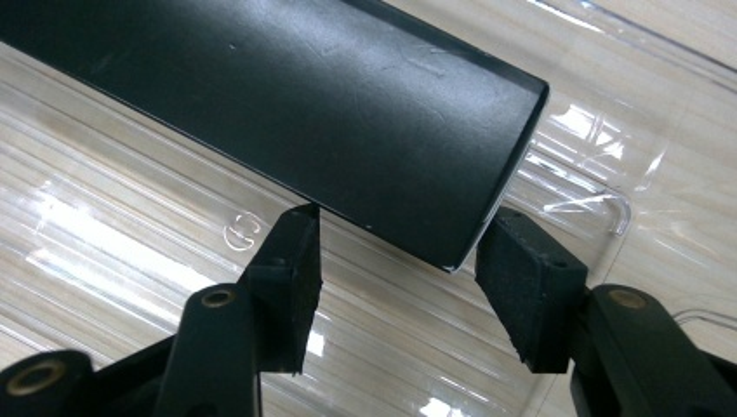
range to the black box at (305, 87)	82 millimetres
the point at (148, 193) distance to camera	146 millimetres
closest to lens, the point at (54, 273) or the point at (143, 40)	the point at (143, 40)
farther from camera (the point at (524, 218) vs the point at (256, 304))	the point at (524, 218)
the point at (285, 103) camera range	83 millimetres
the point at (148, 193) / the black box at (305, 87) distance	98 millimetres
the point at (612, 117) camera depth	142 millimetres
